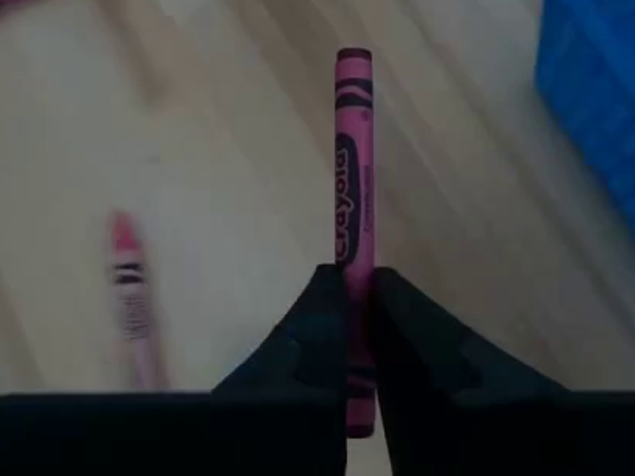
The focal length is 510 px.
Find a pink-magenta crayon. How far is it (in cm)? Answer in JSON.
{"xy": [352, 72], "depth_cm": 10.8}
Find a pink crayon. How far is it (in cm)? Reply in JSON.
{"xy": [131, 283], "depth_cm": 15.8}
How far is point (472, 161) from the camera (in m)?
0.157
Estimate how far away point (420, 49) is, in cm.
16.6
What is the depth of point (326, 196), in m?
0.161
